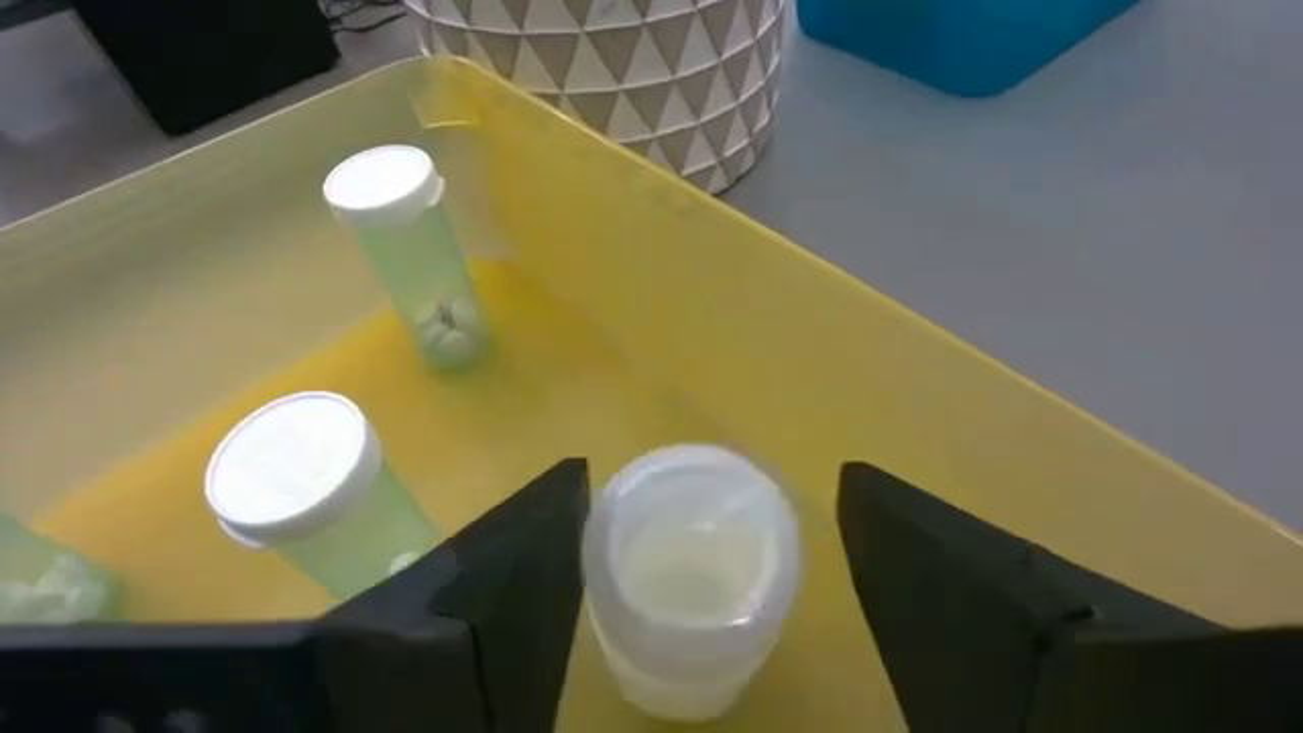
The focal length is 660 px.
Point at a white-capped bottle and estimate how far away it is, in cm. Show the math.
Location: (691, 577)
Endpoints: (585, 583), (799, 583)
Size in the image = 799 - 585 = 214 px
Actual size ≈ 3.0 cm
Depth = focal length · actual size / size in the image = 660 · 3.0 / 214 = 9.3 cm
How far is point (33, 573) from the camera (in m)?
0.14
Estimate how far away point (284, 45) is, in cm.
205.2
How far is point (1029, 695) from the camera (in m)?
0.06
